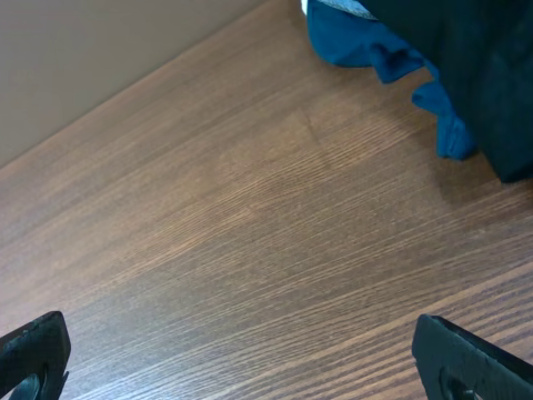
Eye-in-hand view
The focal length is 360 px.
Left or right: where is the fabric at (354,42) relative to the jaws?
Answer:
right
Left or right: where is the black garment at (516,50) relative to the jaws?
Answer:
right
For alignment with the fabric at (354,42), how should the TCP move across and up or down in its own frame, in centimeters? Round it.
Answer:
right: 10 cm, up: 6 cm
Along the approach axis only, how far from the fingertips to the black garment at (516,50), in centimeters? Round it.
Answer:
about 13 cm
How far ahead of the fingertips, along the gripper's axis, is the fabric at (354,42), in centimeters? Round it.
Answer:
about 30 cm
